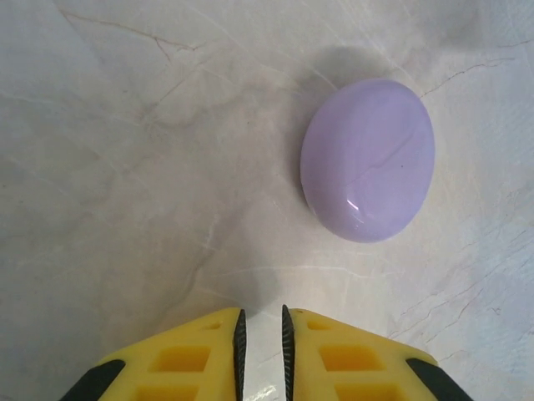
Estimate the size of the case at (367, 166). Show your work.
Actual size ≈ 4.6 cm
Endpoints: (367, 80), (367, 241)
Apparent size = 241 − 80 = 161 px
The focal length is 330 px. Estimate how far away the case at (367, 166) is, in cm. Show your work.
Distance = focal length × actual size ÷ apparent size = 330 × 4.6 ÷ 161 = 9.4 cm
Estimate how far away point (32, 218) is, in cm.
6.5
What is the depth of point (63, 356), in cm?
7.2
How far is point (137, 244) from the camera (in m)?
0.077
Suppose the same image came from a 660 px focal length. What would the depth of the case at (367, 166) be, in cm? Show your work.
Distance = focal length × actual size ÷ apparent size = 660 × 4.6 ÷ 161 = 18.9 cm
